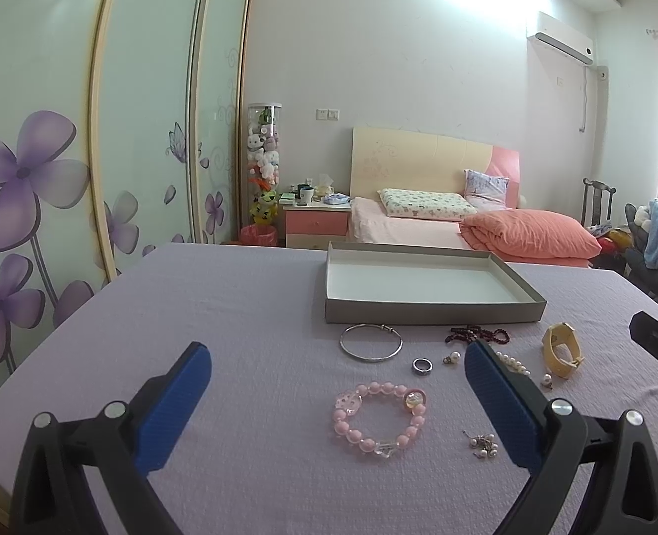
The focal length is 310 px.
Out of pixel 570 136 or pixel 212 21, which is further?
pixel 570 136

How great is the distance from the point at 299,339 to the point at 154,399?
272 mm

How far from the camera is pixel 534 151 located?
6.962ft

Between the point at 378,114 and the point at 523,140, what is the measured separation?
131.8 centimetres

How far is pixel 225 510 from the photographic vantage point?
0.15m

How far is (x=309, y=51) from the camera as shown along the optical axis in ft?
6.11

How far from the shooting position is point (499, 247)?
1.24 meters

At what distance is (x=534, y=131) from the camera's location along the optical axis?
2.05 meters

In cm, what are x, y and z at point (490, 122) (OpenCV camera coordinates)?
(132.0, -118.8, 205.0)

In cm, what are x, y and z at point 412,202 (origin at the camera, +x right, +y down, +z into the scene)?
(54.5, -42.2, 190.8)

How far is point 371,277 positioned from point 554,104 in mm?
2887

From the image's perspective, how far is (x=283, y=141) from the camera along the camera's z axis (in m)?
2.13

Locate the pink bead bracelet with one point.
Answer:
(378, 418)

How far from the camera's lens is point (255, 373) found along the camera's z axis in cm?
28.3

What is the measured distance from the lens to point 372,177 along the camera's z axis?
2.18 m

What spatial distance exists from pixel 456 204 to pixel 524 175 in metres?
0.98

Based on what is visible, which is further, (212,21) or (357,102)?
(357,102)

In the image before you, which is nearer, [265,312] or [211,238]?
[265,312]
